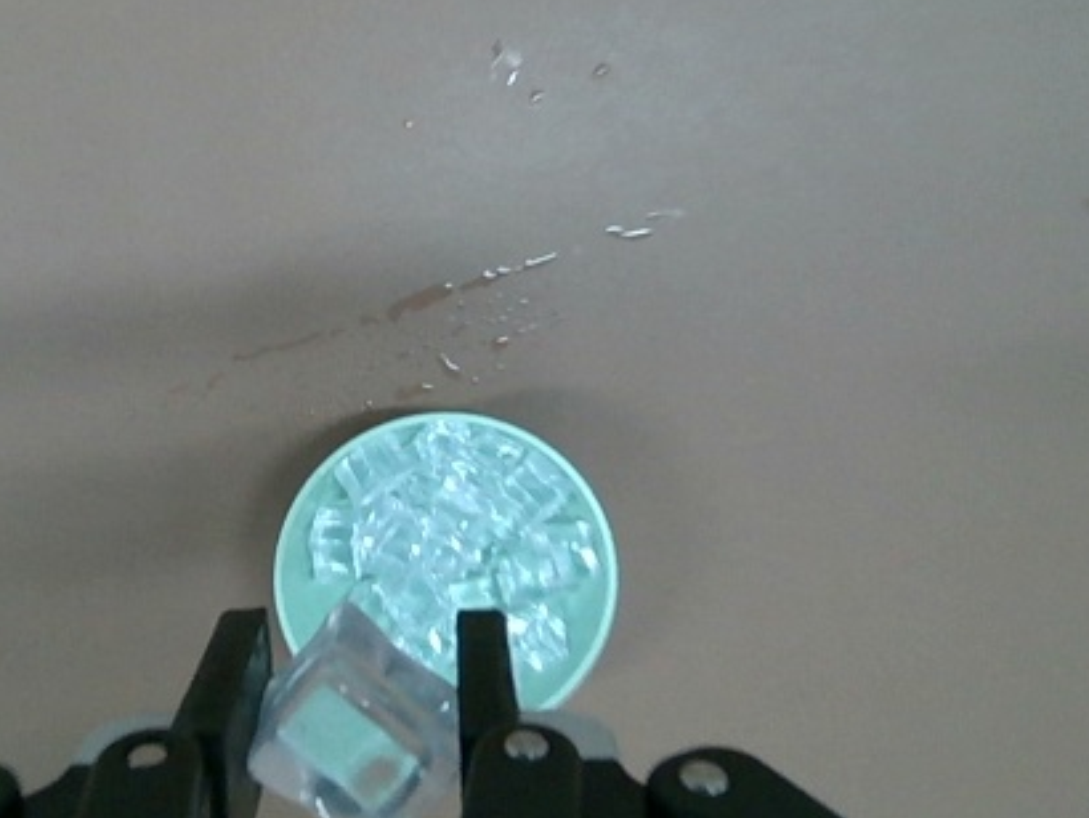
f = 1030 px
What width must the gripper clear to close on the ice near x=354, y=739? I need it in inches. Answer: About 1.1 in across.
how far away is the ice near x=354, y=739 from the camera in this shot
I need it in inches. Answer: Somewhere near 5.8 in.
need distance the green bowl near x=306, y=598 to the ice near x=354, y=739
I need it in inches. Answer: Best guess: 10.7 in.
